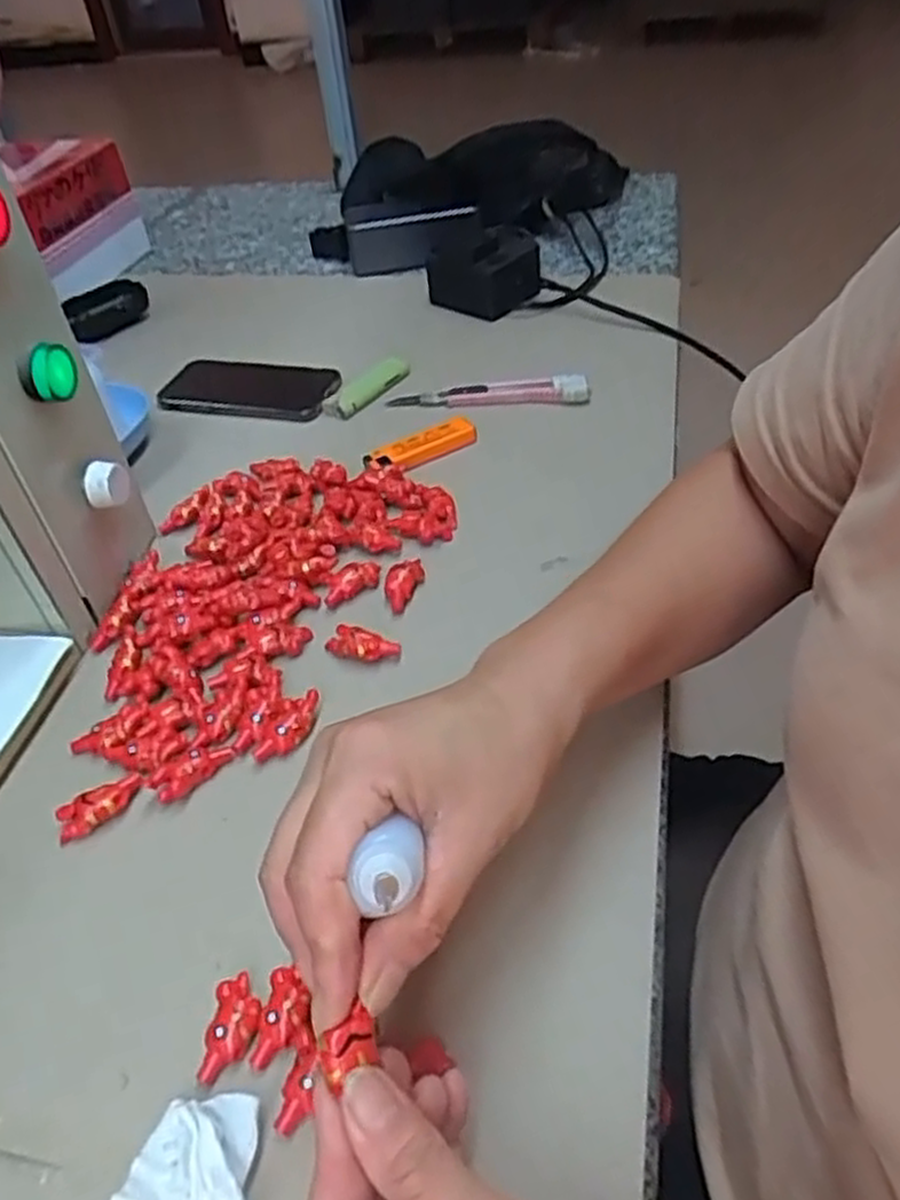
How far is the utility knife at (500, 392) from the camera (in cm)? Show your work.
Edges: (388, 400), (591, 395)
Actual size parallel to the image plane ≈ 15.1 cm
Size in pixels = √((591 − 388)² + (400 − 395)²) = 203 px
Focal length ≈ 850 px
Depth = focal length × actual size ÷ size in pixels = 850 × 15.1 ÷ 203 = 63.2 cm
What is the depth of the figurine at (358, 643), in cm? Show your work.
Edges: (327, 640), (400, 654)
Actual size parallel to the image plane ≈ 4.0 cm
Size in pixels = √((400 − 327)² + (654 − 640)²) = 74 px
Depth = focal length × actual size ÷ size in pixels = 850 × 4.0 ÷ 74 = 45.9 cm
